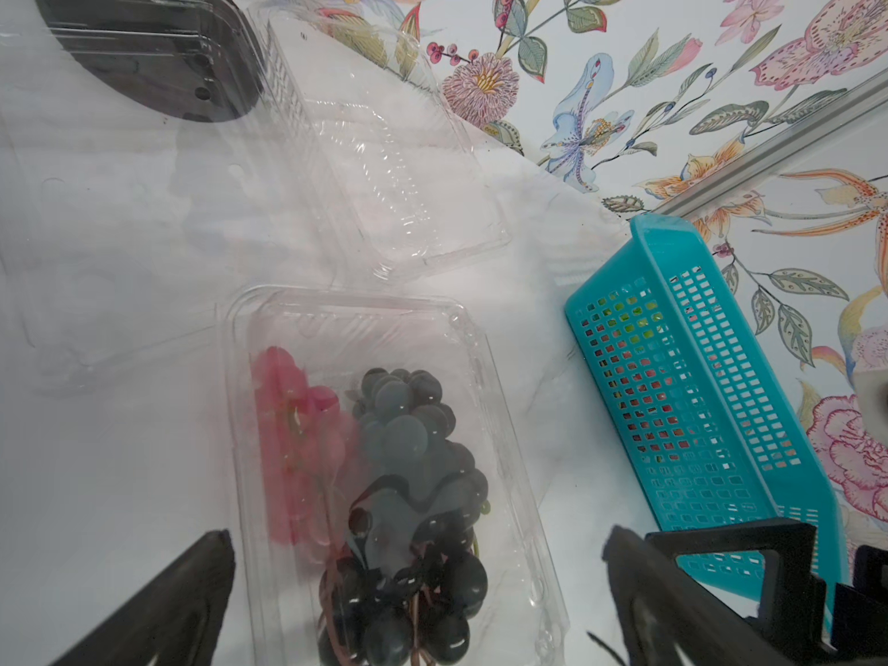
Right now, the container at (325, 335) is six inches from the gripper tips.
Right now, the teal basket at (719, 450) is thirteen inches from the gripper tips.
